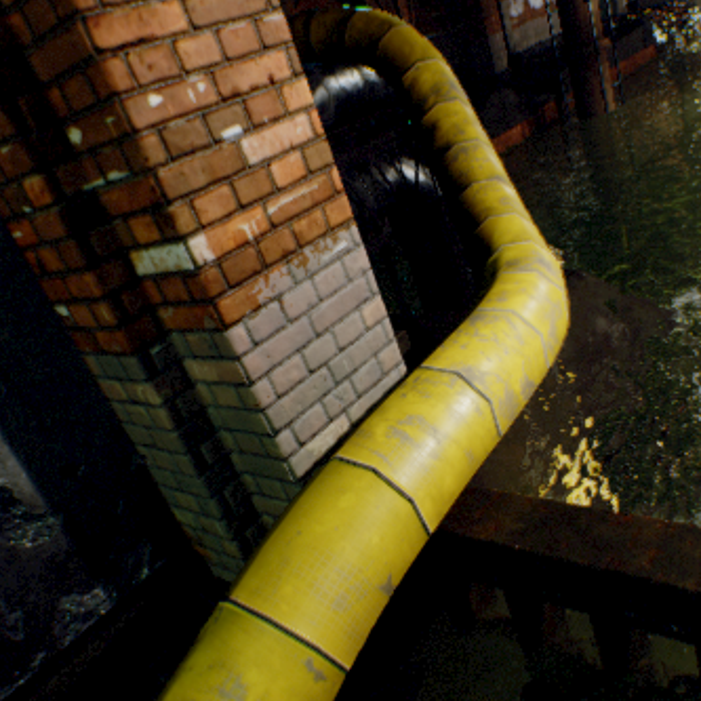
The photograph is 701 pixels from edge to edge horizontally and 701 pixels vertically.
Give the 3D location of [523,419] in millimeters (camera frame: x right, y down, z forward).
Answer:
(911, 373, 3473)

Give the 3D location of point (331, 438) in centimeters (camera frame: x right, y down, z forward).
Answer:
(-6, 31, 229)

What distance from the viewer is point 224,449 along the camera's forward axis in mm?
2331

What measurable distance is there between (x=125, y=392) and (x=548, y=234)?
62.5 ft

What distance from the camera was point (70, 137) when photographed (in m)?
1.97

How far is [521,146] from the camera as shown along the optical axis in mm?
18225

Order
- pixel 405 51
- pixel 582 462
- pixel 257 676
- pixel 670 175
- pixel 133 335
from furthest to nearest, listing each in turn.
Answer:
pixel 670 175 → pixel 405 51 → pixel 582 462 → pixel 133 335 → pixel 257 676

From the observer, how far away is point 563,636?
225cm

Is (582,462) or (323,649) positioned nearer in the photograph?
(323,649)

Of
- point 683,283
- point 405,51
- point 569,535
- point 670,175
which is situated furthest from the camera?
point 670,175

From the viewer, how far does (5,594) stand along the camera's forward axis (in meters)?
2.22

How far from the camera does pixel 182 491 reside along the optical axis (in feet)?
7.92

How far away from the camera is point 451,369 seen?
2310 millimetres

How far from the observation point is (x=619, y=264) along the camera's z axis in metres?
18.8

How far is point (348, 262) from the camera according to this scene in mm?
2344

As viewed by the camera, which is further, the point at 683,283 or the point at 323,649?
the point at 683,283

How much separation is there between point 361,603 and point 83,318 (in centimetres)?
124

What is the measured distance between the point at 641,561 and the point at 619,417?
1756mm

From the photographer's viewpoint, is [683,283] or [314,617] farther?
[683,283]

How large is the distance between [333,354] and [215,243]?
1.85ft

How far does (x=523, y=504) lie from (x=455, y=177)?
2.74 meters

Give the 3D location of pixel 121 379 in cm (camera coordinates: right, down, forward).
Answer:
(-75, 10, 225)

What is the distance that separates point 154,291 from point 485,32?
2202 cm
